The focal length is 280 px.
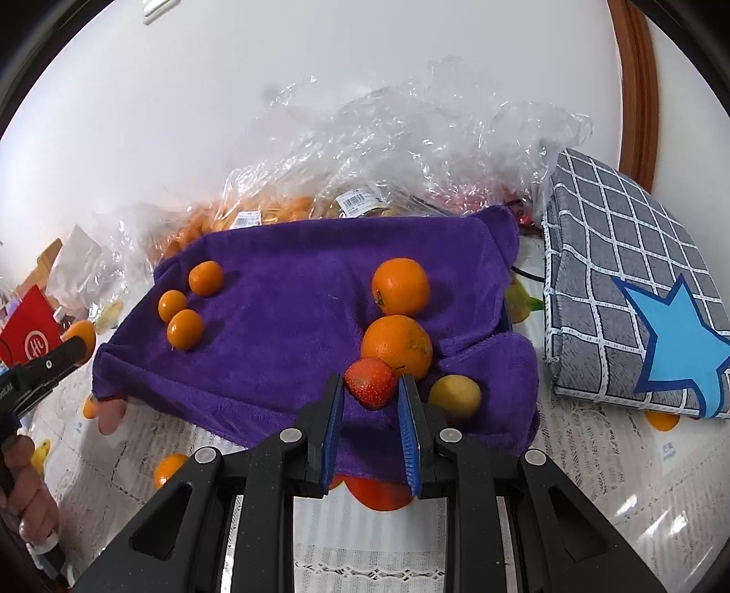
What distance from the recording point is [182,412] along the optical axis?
0.487 feet

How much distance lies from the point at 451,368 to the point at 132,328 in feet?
0.94

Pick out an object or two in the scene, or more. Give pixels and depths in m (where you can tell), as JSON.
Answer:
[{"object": "checked grey cushion", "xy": [630, 255]}, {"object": "purple towel", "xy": [292, 292], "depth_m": 0.243}]

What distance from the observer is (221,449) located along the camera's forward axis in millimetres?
144

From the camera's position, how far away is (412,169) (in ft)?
0.95

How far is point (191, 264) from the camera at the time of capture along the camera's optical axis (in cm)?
27.8

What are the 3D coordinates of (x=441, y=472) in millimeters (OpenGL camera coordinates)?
(20, -45, -68)

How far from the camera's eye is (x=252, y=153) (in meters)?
0.34

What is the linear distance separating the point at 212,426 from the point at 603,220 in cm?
37.3

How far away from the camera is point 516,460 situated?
6.9cm

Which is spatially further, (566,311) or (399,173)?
(399,173)

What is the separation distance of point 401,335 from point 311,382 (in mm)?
67

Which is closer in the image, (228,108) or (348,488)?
(348,488)

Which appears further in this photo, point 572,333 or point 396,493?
point 572,333

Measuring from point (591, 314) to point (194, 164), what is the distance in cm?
59.1

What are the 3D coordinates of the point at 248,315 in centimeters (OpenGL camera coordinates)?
(-10.5, -0.5, -22.8)

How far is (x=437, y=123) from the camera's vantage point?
0.25 m

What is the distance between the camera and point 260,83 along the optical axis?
30.2 cm
